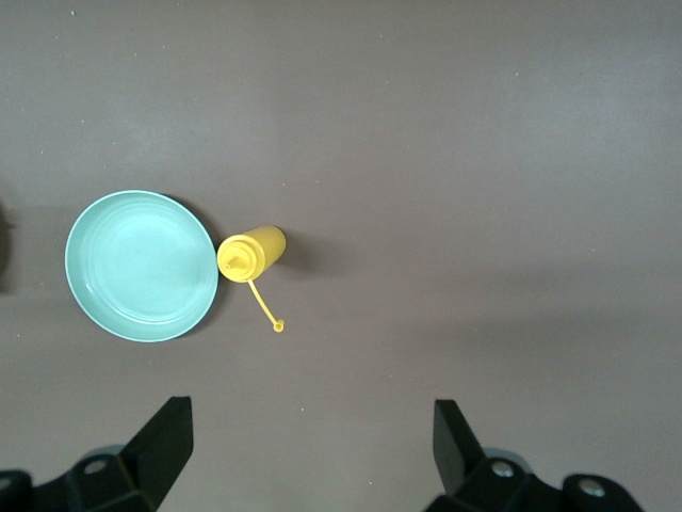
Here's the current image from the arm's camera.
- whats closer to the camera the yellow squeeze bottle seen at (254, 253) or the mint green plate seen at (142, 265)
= yellow squeeze bottle
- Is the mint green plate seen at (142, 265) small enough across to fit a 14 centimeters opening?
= No.
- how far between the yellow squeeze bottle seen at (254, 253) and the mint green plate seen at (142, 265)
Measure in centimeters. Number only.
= 23.9
